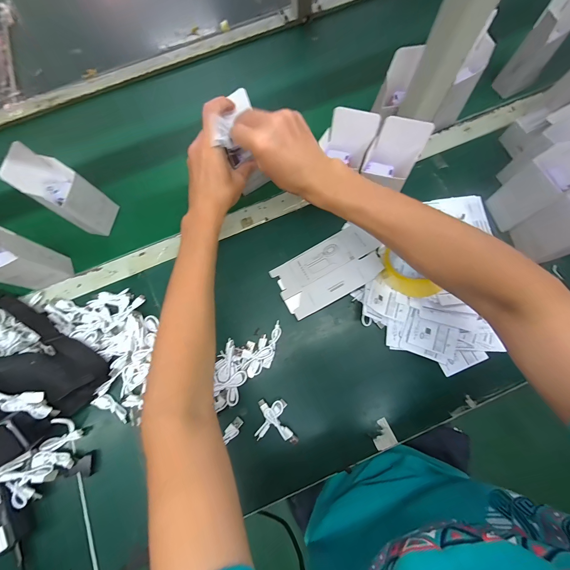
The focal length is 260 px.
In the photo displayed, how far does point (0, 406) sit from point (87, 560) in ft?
0.78

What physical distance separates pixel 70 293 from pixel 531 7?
893mm

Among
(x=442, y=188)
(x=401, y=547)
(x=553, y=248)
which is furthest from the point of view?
(x=442, y=188)

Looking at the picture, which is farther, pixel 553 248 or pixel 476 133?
pixel 476 133

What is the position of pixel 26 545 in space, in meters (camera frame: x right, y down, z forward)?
(-0.342, 0.345, 0.351)

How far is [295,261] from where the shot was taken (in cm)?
44.4

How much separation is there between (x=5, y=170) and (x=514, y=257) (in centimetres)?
61.3

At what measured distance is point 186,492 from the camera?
0.712 ft

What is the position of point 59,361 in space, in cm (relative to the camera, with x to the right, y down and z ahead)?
(-31.1, 10.5, 36.5)

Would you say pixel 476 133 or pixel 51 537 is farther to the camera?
pixel 476 133

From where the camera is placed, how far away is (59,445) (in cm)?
38.4

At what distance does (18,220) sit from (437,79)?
0.95 m

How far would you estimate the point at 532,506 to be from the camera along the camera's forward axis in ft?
0.86

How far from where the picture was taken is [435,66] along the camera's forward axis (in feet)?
1.08

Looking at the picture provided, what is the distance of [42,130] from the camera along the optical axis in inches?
27.04

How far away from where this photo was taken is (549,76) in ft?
1.47

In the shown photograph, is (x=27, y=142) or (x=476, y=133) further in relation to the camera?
(x=27, y=142)

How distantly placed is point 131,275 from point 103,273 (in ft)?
0.17

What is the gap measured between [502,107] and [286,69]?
1.668ft

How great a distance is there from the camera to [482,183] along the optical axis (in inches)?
18.25

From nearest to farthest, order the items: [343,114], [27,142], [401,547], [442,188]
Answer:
[401,547] < [343,114] < [442,188] < [27,142]

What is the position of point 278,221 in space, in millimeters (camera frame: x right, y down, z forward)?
(-12, -114, 475)

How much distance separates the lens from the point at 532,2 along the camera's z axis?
42.6 centimetres
